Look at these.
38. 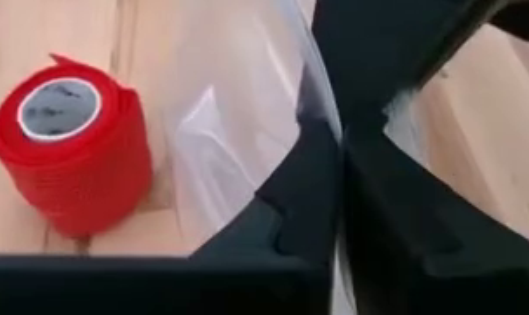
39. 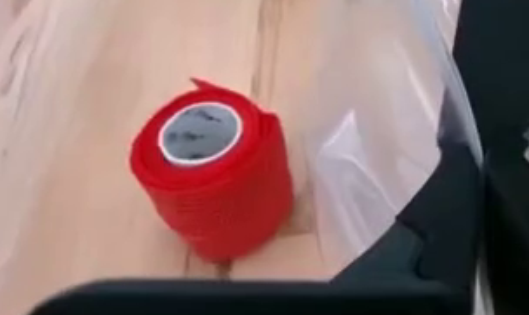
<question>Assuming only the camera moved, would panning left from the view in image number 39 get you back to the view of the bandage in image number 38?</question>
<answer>No</answer>
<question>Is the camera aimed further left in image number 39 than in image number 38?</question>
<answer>Yes</answer>
